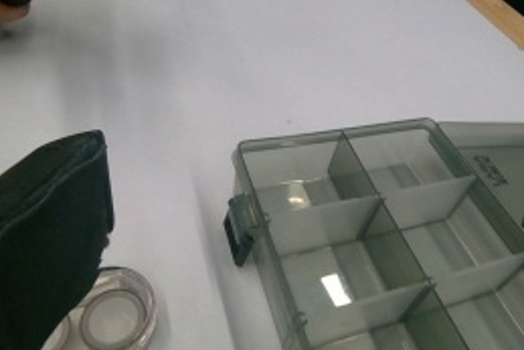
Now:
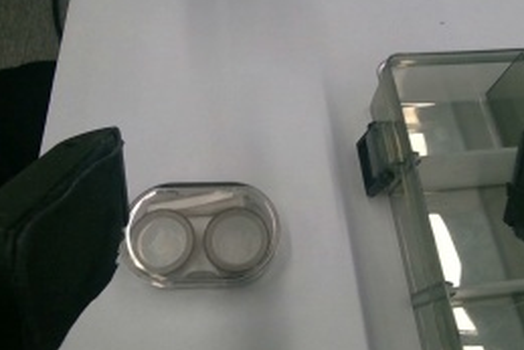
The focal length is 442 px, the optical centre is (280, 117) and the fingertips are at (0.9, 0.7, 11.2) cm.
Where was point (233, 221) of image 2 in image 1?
[109, 303]
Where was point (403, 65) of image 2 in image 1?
[251, 150]
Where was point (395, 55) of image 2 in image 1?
[243, 142]
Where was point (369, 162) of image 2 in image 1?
[233, 234]
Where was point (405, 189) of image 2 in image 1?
[264, 248]
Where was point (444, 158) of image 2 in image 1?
[290, 215]
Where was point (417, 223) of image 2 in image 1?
[274, 272]
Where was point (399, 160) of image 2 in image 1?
[254, 224]
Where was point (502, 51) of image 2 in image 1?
[327, 132]
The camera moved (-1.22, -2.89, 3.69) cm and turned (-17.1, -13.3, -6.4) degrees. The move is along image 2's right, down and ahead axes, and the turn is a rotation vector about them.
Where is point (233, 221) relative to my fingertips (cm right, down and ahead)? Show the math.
In image 1: (109, 303)
Lens distortion: small
Without the rotation = (109, 303) rotated by (17.1, 13.3, 6.4) degrees = (217, 143)
Parallax in y = 143 - 221 = -78 px
Pixels from centre = 143 - 117 = 26 px
Depth = (focal length · move down - pixels from centre · move ahead) / parallax = (442 · (-2.89) - 26 · 3.69) / (-78) = (-1277.38 - 95.94) / (-78) = -1373.32 / (-78) = 17.6 cm
Right of the camera = (x - centre x) · depth / focal length = (233 - 280) · 17.6 / 442 = -1.9 cm
Down from the camera = (y - centre y) · depth / focal length = (221 - 117) · 17.6 / 442 = 4.1 cm
From the fingertips = (right, down, depth) - fingertips = (-1.9, 4.1, 17.6) - (0.9, 0.7, 11.2) = (-2.8, 3.4, 6.4) cm
Between the fingers? no
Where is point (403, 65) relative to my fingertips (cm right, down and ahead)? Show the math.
In image 1: (251, 150)
Lens distortion: small
Without the rotation = (251, 150) rotated by (17.1, 13.3, 6.4) degrees = (359, 18)
Parallax in y = 18 - 65 = -47 px
Pixels from centre = 18 - 117 = -99 px
Depth = (focal length · move down - pixels from centre · move ahead) / parallax = (442 · (-2.89) - (-99) · 3.69) / (-47) = (-1277.38 - (-365.31)) / (-47) = -912.07 / (-47) = 19.4 cm
Right of the camera = (x - centre x) · depth / focal length = (403 - 280) · 19.4 / 442 = 5.4 cm
Down from the camera = (y - centre y) · depth / focal length = (65 - 117) · 19.4 / 442 = -2.3 cm
From the fingertips = (right, down, depth) - fingertips = (5.4, -2.3, 19.4) - (0.9, 0.7, 11.2) = (4.5, -3.0, 8.2) cm
Between the fingers? no
